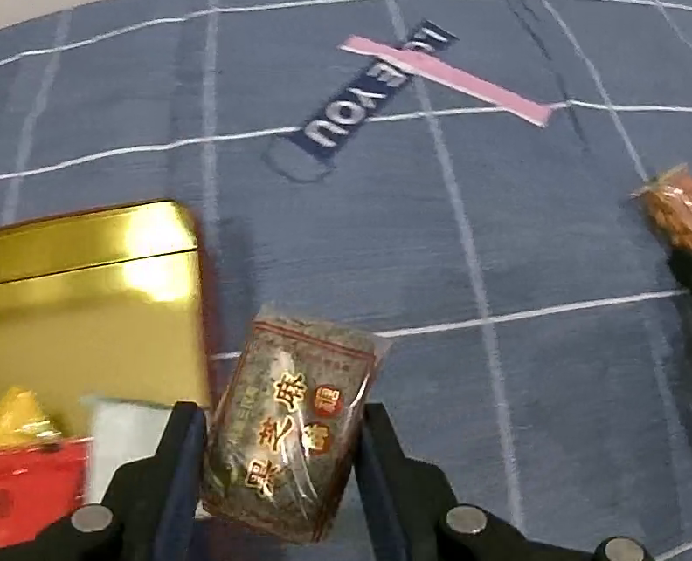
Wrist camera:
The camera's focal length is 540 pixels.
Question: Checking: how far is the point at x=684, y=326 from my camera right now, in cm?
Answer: About 24 cm

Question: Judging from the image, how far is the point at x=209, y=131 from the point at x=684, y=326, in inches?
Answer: About 11 in

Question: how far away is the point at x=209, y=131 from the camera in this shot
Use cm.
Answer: About 29 cm

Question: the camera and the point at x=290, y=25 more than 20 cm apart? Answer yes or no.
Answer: Yes

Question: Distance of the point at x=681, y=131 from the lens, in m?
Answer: About 0.29 m

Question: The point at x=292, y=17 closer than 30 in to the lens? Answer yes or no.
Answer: Yes

